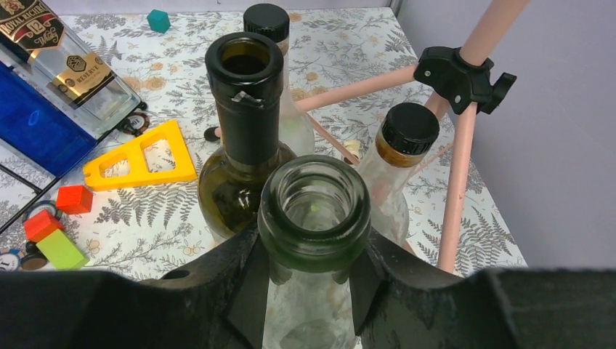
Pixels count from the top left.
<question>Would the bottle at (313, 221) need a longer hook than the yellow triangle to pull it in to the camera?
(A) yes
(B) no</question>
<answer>B</answer>
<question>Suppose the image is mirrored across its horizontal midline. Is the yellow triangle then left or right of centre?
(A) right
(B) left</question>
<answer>B</answer>
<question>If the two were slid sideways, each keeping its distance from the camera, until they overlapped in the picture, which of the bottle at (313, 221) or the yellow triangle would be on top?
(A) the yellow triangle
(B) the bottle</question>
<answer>B</answer>
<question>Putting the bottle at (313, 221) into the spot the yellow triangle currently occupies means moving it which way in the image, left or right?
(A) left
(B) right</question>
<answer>A</answer>
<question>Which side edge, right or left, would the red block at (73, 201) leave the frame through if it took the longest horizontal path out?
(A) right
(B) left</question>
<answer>A</answer>
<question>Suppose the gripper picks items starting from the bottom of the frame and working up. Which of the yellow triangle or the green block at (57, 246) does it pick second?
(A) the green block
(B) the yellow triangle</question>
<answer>B</answer>
